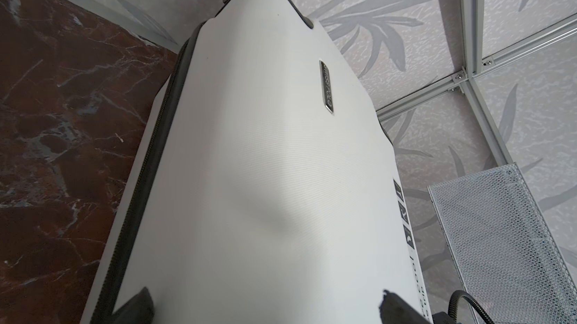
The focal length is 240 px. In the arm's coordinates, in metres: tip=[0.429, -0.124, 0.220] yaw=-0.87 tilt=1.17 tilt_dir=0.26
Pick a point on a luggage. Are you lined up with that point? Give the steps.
Luggage: at (261, 232)
Spot straight below the gripper: (249, 309)
Offset right in the picture ~ 0.003 m
Offset up in the picture ~ 0.030 m
Picture right, in the arm's axes = (cos(yaw), sin(yaw)) = (cos(-0.87), sin(-0.87)) = (0.645, -0.764)
Picture up, in the arm's axes = (-sin(yaw), cos(yaw)) = (0.764, 0.645)
Move = offset right * picture right + offset up * picture up = 0.003 * (0.645, -0.764) + 0.030 * (0.764, 0.645) = (0.025, 0.017) m
Target = tip + move = (0.429, -0.124) + (0.025, 0.017) = (0.454, -0.107) m
Length of the move = sqrt(0.025**2 + 0.017**2) = 0.030 m
Lined up (within 0.02 m)? 0.030 >= 0.02, so no
